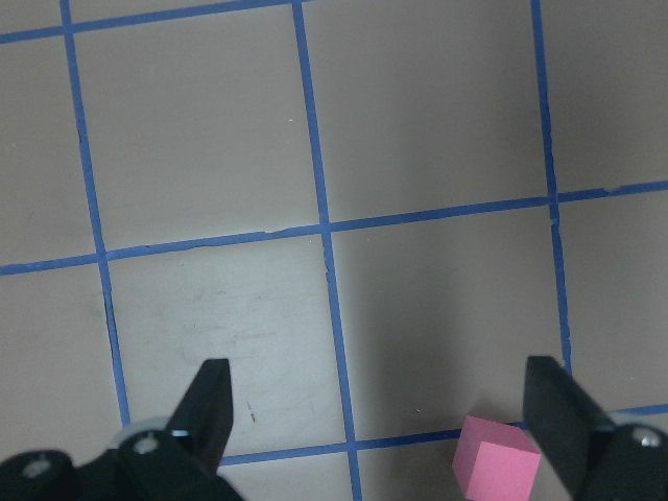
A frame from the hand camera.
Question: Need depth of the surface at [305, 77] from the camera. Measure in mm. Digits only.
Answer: 499

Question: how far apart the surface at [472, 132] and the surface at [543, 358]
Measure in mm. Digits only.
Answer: 402

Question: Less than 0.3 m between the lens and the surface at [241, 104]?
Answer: no

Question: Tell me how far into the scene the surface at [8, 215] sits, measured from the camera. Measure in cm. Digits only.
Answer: 51.1

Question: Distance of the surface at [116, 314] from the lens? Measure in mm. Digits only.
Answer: 518

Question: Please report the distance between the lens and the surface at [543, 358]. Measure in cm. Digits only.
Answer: 13.8

